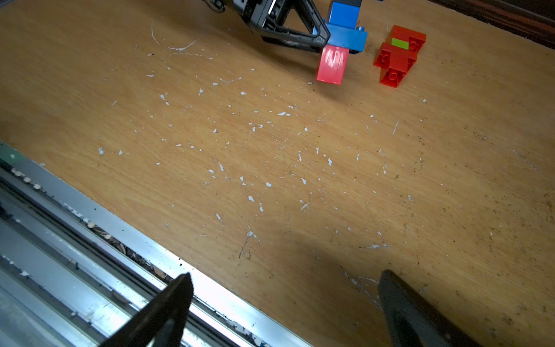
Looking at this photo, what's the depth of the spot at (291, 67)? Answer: 348mm
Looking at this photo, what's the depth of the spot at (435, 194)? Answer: 280mm
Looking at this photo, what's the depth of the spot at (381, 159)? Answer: 294mm
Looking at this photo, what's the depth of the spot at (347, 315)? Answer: 218mm
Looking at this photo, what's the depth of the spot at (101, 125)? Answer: 280mm
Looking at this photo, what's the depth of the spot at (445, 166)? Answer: 298mm
